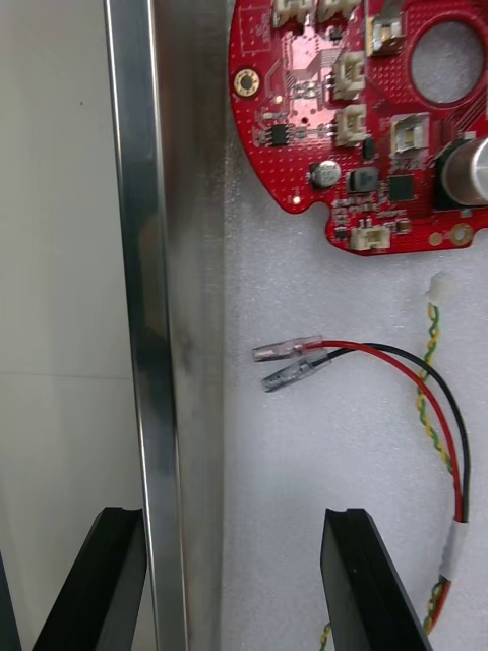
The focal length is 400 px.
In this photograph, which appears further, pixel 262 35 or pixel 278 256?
pixel 278 256

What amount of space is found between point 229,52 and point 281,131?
0.02 meters

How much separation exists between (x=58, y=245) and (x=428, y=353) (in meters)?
0.12

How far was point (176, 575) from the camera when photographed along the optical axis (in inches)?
4.90

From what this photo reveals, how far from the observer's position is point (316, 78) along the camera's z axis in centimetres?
9.5

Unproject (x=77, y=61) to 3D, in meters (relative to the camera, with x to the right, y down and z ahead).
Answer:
(-0.046, -0.077, 0.116)

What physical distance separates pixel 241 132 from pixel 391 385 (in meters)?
0.09

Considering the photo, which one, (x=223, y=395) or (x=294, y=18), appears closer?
(x=294, y=18)

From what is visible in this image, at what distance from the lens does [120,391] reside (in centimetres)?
14.6

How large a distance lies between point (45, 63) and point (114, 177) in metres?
0.04

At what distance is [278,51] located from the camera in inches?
3.69

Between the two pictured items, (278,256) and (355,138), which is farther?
(278,256)

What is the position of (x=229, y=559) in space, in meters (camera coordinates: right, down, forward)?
(-0.002, 0.090, 0.153)

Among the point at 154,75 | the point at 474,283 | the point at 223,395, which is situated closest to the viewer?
the point at 154,75

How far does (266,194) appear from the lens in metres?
0.12

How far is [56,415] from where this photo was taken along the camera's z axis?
0.500 ft

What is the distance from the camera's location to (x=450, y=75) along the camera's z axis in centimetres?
9.9

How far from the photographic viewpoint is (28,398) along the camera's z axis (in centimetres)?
15.2

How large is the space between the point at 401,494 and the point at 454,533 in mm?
23

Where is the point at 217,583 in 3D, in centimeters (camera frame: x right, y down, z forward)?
(-0.7, 10.0, 15.3)

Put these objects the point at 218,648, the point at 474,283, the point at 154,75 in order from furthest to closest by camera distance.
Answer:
the point at 218,648, the point at 474,283, the point at 154,75

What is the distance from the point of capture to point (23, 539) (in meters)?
0.17

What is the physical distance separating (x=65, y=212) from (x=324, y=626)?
0.18m
